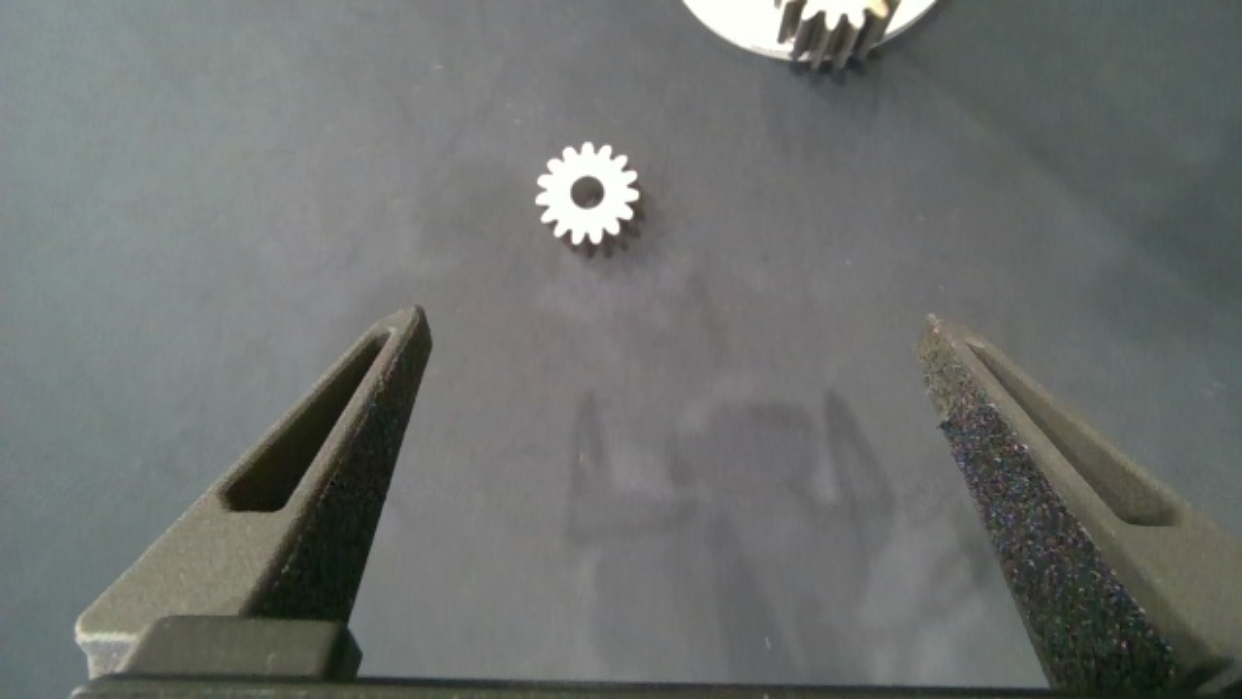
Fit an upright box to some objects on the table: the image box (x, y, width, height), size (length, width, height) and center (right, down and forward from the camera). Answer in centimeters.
small white gear: [536, 142, 104, 103]; [4.1, 4.0, 2.0]; [-1.2, -6.5, 27.4] cm

